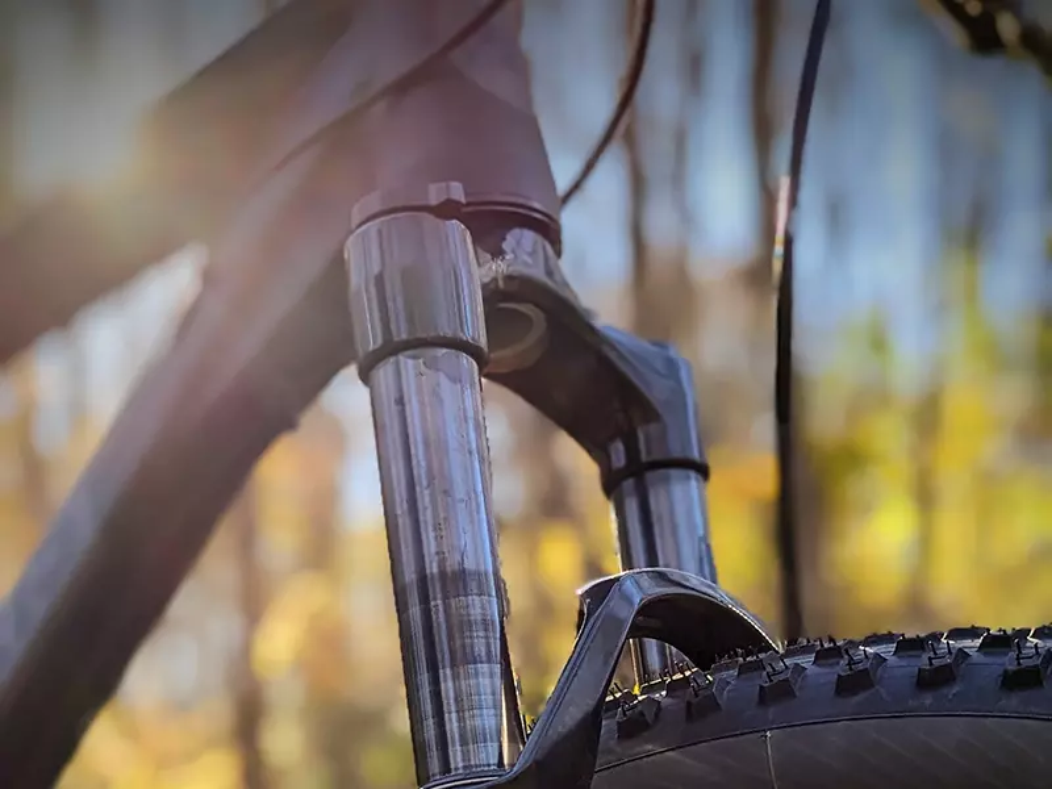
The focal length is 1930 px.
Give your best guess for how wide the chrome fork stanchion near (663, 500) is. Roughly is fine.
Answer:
Approx. 34 millimetres
